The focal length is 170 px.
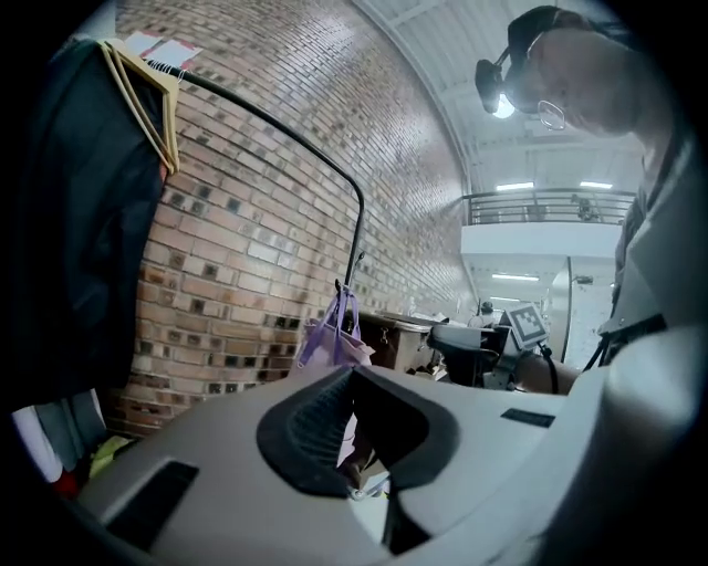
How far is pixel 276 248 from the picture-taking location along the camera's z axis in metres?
0.630

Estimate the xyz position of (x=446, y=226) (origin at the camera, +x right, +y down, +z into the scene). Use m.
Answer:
(1.416, -0.866, 2.335)

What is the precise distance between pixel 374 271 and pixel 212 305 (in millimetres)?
890

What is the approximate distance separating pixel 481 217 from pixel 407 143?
3104mm

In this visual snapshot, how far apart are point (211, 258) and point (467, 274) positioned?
5.171 meters

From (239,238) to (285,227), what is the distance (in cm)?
19.4

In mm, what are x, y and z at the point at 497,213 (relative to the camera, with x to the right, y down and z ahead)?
(3381, -1618, 3108)

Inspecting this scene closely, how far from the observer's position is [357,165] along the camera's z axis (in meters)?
0.917

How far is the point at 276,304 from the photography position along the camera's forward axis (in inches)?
25.48

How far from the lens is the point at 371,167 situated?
1006 millimetres

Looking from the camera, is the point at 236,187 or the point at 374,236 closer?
the point at 236,187

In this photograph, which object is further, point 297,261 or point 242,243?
point 297,261

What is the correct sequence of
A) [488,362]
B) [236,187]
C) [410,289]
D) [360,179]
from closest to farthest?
[488,362] < [236,187] < [360,179] < [410,289]

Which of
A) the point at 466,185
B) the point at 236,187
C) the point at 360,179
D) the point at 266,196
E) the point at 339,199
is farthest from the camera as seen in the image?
the point at 466,185

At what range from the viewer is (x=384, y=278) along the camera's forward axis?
1182 mm

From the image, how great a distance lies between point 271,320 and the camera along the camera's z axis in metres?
0.635

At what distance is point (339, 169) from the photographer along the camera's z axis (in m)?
0.554

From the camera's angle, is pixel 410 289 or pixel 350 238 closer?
pixel 350 238

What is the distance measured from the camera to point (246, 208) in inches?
20.86

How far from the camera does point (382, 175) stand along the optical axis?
1.098m

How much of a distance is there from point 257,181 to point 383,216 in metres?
0.830

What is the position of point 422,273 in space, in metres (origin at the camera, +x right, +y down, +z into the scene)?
(0.707, -0.086, 1.691)

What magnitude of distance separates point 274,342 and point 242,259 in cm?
36.2
